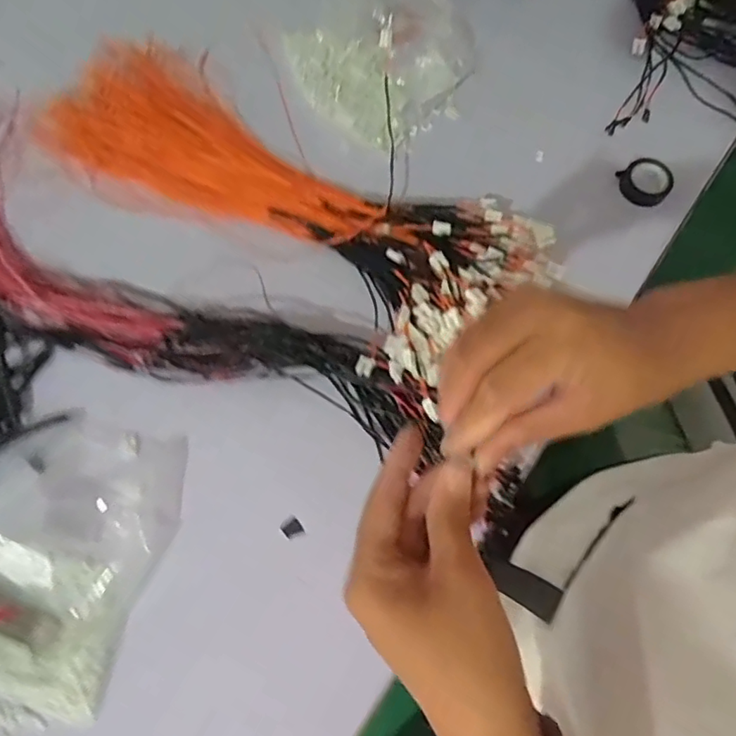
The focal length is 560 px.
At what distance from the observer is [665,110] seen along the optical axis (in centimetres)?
70.8

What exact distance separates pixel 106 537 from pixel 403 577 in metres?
0.375

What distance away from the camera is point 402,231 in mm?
597

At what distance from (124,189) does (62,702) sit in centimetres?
52.3

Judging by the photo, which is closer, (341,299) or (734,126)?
(341,299)

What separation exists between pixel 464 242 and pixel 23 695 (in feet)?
1.926

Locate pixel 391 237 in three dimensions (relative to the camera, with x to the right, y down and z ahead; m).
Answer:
(0.025, -0.141, 0.600)

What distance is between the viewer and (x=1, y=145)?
2.201 feet

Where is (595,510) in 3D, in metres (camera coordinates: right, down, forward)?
(0.172, 0.107, 0.420)

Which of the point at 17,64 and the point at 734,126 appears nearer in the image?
the point at 734,126

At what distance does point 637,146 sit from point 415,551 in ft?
2.088

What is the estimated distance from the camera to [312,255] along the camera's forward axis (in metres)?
0.625

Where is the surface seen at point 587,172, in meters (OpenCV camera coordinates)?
(0.268, -0.238, 0.680)

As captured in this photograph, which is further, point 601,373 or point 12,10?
point 12,10

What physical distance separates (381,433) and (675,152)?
1.648 ft

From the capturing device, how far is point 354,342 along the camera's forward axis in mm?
572

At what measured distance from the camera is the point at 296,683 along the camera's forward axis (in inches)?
20.24

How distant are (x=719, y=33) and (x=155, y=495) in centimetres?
89.9

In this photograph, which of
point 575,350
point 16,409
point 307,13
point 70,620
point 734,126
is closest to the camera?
point 575,350

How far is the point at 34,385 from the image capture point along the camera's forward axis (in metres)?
0.571

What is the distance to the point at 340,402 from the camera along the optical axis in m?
0.560

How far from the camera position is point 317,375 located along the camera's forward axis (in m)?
0.558

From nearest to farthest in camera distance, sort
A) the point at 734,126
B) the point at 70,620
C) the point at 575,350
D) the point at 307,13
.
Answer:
the point at 575,350 < the point at 70,620 < the point at 734,126 < the point at 307,13
